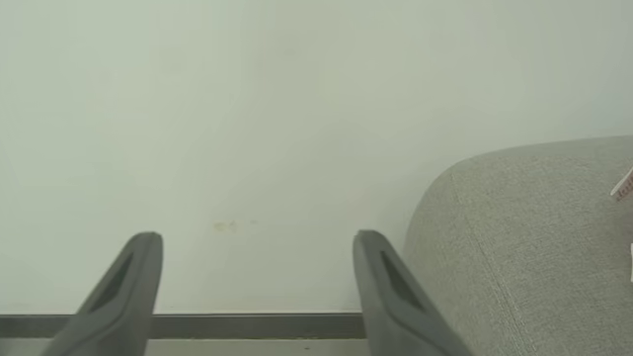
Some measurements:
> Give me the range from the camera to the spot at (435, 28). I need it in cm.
53.1
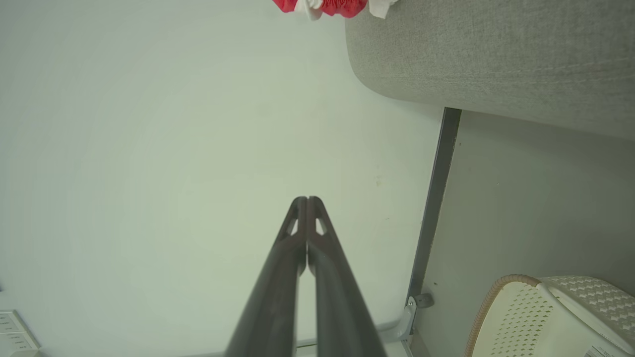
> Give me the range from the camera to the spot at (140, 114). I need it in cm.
50.2
